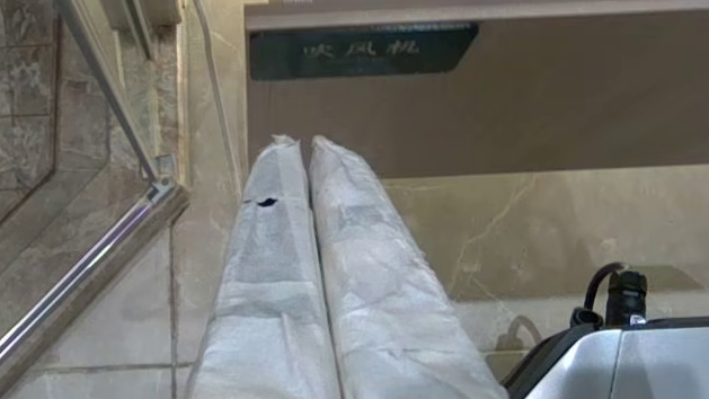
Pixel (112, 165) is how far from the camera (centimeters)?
Approximately 65.8cm.

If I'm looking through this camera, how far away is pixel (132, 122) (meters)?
The camera is 0.521m from pixel (132, 122).

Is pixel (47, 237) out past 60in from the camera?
no

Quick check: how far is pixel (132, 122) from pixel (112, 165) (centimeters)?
About 15.3cm.

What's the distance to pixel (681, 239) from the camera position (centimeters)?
Depth: 74.7cm.

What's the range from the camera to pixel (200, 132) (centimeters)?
Its depth is about 70.8cm.

